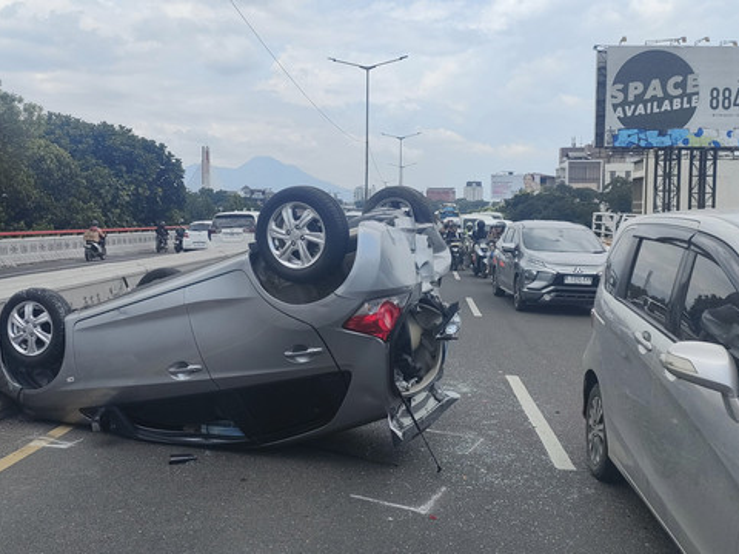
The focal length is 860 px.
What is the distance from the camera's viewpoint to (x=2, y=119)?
29994 mm

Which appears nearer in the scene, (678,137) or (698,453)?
(698,453)

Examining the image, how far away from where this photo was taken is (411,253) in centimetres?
605

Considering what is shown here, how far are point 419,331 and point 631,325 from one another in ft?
5.82

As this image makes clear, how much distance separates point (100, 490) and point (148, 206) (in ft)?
180

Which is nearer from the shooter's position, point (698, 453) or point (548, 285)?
point (698, 453)

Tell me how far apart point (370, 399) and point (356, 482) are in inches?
20.6

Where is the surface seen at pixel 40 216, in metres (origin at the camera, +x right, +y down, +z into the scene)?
(-16.94, -3.13, 43.72)

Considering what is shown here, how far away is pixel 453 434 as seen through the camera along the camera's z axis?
6.62m

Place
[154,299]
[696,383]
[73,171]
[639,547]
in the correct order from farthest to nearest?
1. [73,171]
2. [154,299]
3. [639,547]
4. [696,383]

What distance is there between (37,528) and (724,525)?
3.29 metres

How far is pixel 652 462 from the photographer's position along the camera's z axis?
418 centimetres

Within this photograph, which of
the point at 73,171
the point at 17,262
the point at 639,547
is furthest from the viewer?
the point at 73,171

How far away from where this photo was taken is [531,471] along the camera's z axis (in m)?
5.70

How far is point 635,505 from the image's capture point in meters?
5.05

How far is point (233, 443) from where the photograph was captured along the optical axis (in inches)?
229

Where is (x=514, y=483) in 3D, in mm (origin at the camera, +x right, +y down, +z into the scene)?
(906, 1292, 5425)

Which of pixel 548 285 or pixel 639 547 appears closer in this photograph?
pixel 639 547

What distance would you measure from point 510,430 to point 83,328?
10.9 feet

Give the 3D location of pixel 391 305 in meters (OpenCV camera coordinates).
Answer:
(0.14, 0.18, 5.45)

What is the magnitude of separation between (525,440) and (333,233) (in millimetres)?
2295

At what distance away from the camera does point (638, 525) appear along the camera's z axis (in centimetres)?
473

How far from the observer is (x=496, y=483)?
5.42 metres
